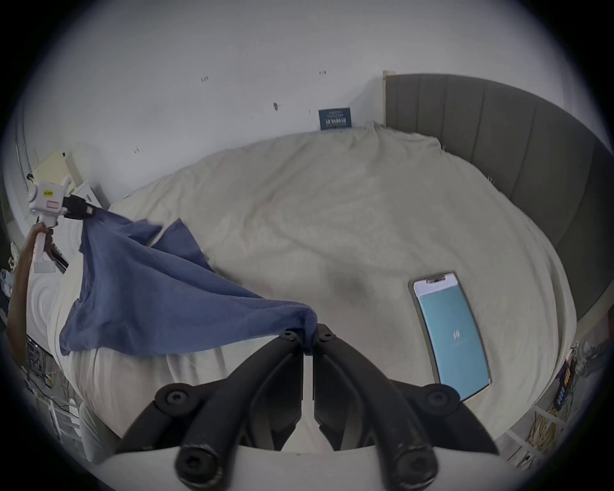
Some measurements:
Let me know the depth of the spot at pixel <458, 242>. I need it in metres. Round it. 0.22 metres
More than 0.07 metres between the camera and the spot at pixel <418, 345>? Yes
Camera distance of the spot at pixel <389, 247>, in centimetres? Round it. 25 centimetres
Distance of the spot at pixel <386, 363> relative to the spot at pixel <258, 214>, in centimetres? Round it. 31 centimetres
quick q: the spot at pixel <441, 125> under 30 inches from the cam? Yes
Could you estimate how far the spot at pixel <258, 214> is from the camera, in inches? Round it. 13 inches
